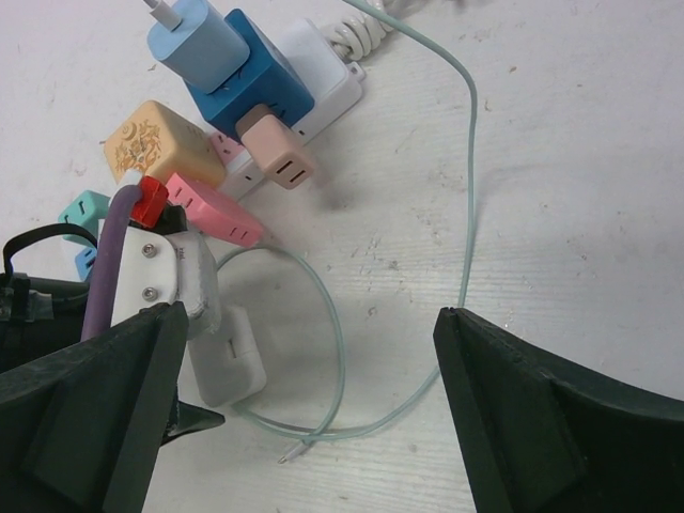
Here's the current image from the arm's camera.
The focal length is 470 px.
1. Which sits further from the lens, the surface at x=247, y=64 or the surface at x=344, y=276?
The surface at x=344, y=276
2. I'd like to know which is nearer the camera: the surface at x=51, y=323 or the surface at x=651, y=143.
The surface at x=51, y=323
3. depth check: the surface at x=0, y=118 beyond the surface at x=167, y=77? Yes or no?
Yes
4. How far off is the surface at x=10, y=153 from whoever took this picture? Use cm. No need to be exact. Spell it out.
Fifty-four centimetres
